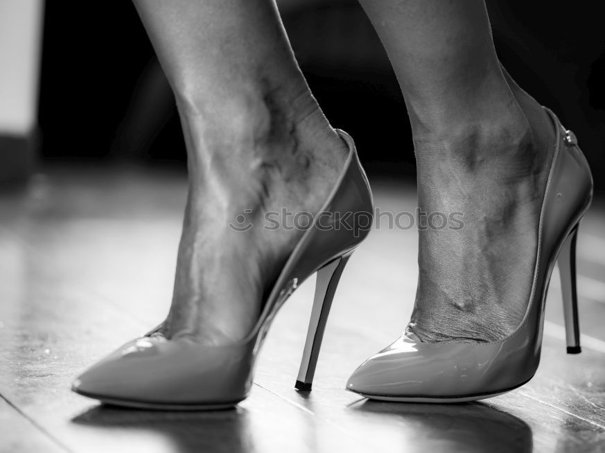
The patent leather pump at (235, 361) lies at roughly 84 cm from the camera.
